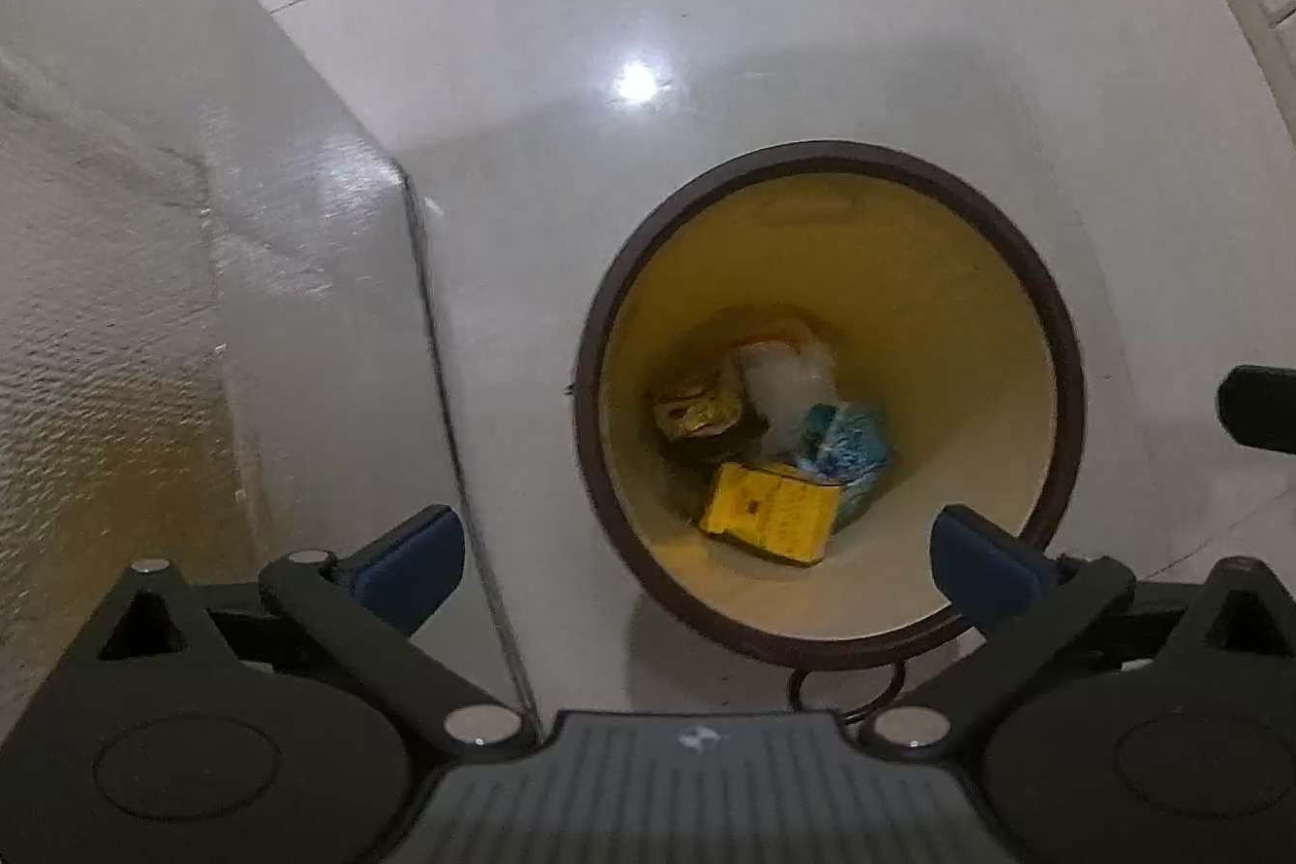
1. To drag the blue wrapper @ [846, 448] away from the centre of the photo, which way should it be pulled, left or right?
right
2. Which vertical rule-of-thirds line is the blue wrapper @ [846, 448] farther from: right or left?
left
